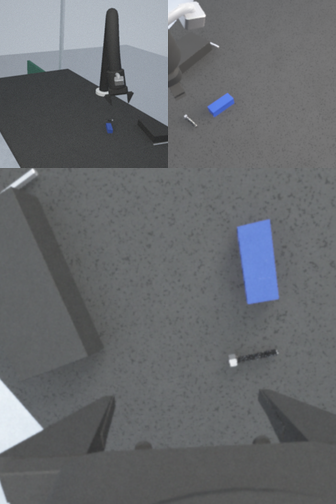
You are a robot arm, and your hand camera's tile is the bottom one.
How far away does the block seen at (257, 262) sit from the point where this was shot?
It's roughly 0.177 metres from the lens.
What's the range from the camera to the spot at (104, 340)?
Roughly 0.234 metres from the viewpoint.
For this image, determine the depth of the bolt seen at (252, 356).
I'd estimate 0.200 metres.
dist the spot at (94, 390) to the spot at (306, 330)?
Estimated: 0.191 metres.
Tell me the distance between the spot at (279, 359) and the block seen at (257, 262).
About 0.078 metres apart.
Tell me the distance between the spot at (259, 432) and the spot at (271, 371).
~0.056 metres
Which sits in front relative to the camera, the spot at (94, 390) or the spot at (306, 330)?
The nearer one is the spot at (306, 330).
